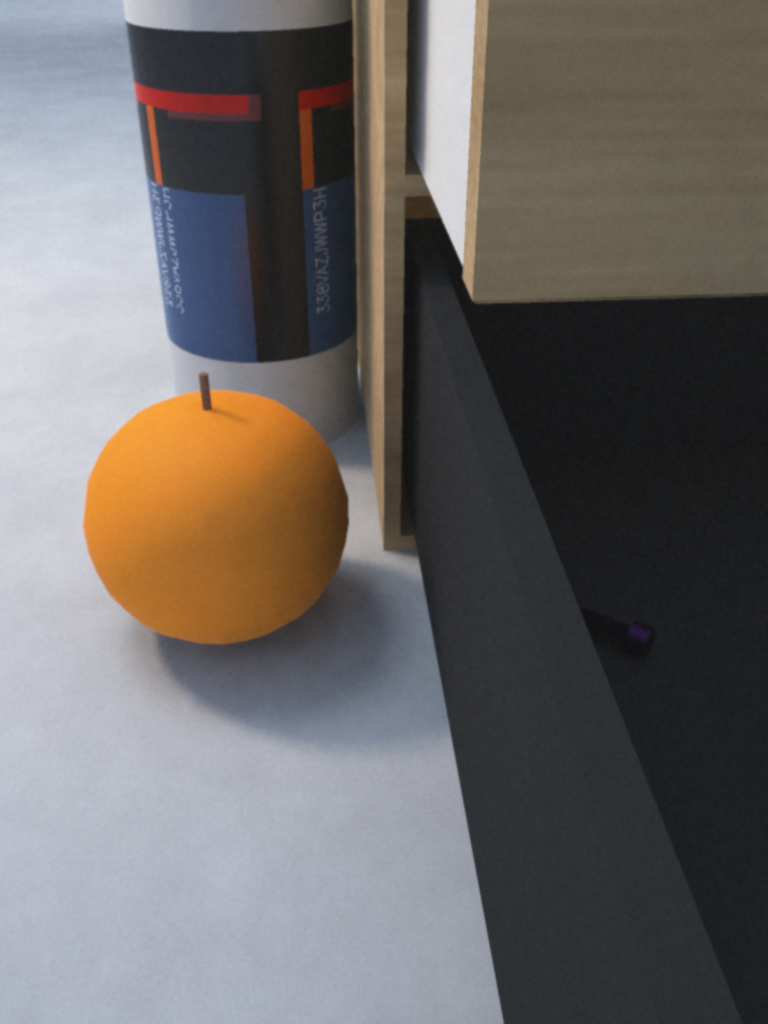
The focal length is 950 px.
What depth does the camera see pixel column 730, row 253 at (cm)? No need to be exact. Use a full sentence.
From the viewpoint of this photo, pixel column 730, row 253 is 17 centimetres away.
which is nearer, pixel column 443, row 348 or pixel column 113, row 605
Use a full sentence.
Looking at pixel column 443, row 348 and pixel column 113, row 605, the camera sits closer to pixel column 443, row 348.
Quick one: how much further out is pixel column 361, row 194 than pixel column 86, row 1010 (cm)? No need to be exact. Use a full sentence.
Relative to pixel column 86, row 1010, pixel column 361, row 194 is further back by 18 centimetres.
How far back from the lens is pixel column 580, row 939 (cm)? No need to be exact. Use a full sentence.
Pixel column 580, row 939 has a depth from the camera of 12 centimetres.
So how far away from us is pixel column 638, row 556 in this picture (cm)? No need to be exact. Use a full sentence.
Along the camera's viewing axis, pixel column 638, row 556 is 30 centimetres out.
